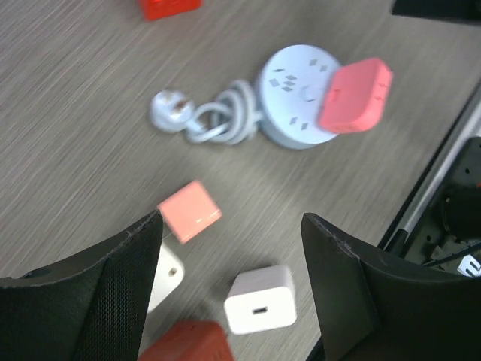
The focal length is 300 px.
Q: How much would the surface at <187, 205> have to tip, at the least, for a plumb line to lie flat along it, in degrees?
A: 84 deg
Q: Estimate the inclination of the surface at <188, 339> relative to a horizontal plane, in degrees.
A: 88 deg
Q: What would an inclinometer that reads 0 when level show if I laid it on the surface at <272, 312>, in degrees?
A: 25 deg
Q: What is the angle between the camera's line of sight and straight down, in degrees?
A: 14 deg
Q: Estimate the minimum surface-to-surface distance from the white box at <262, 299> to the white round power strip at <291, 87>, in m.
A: 0.112 m
